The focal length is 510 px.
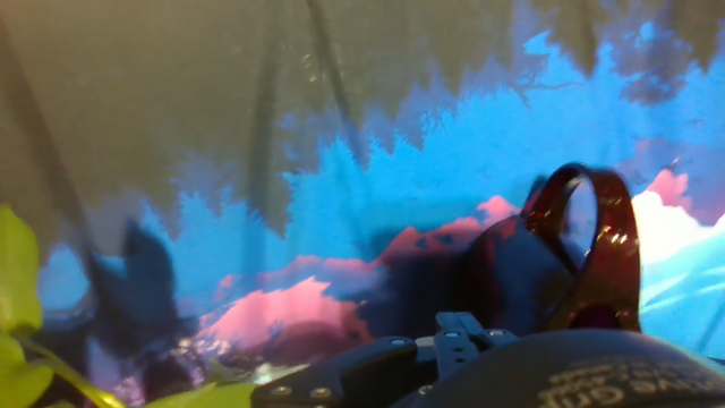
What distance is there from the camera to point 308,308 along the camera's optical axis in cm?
42.4

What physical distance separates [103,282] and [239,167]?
0.144 m

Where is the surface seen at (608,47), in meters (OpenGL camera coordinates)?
(0.192, 0.128, -0.414)

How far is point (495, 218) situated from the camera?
16.84 inches

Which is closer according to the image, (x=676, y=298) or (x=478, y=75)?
(x=478, y=75)

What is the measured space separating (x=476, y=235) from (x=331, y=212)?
0.402ft

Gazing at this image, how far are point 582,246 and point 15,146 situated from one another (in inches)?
18.27

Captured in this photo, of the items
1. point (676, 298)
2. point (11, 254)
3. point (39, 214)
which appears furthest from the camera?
point (676, 298)

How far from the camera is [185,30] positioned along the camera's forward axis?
0.395 m

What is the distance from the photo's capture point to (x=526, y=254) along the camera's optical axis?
0.374m

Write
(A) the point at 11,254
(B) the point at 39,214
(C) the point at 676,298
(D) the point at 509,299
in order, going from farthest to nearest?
1. (C) the point at 676,298
2. (B) the point at 39,214
3. (D) the point at 509,299
4. (A) the point at 11,254

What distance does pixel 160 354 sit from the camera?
422mm

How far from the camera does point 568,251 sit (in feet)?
1.173

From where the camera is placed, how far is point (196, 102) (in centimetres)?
40.2

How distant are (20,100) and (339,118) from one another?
0.803 feet

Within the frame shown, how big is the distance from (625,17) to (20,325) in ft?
1.487

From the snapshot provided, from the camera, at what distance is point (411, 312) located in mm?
430

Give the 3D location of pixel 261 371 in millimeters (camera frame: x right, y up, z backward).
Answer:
(-90, -137, -427)

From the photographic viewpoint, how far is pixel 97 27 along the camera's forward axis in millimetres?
392

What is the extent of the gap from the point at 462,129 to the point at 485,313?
14.7 cm

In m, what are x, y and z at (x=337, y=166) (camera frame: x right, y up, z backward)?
(-0.026, 0.032, -0.412)

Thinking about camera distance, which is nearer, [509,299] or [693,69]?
[509,299]
